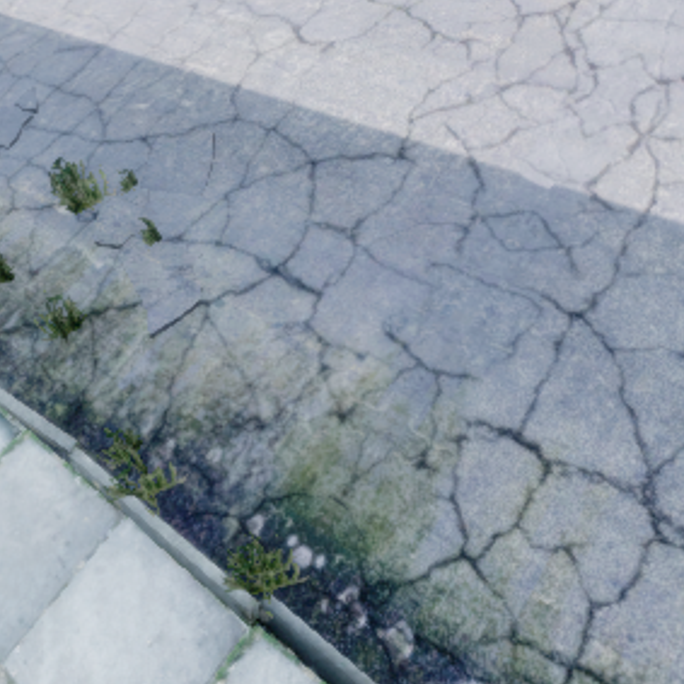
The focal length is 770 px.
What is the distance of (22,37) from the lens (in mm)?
8037

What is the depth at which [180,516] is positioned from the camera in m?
4.68

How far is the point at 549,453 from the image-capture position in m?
4.60

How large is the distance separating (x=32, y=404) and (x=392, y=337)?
2467 millimetres

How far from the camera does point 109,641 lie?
4.32 meters

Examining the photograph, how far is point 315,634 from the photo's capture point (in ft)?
13.6

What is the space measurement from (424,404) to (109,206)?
302 cm

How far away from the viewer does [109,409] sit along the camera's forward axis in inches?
202

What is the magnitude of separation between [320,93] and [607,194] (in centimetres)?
254

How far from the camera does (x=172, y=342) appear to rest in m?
5.35

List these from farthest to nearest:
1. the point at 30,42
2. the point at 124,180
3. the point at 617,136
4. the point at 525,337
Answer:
1. the point at 30,42
2. the point at 124,180
3. the point at 617,136
4. the point at 525,337

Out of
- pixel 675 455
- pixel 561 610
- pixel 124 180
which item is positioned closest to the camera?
pixel 561 610

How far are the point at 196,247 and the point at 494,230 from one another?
7.09ft

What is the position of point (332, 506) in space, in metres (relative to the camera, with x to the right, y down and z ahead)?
(-0.09, 0.85, 4.59)

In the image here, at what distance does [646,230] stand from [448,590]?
262cm

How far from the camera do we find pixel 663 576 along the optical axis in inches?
166

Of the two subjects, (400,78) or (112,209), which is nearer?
(112,209)

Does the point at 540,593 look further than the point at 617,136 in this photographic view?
No

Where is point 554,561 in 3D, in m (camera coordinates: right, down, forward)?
(0.99, 1.01, 4.30)

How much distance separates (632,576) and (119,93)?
18.8 ft

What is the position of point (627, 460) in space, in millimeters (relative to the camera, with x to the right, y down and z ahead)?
(1442, 550, 4521)

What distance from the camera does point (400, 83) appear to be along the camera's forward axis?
650 cm

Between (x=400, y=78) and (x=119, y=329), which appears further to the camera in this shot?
(x=400, y=78)
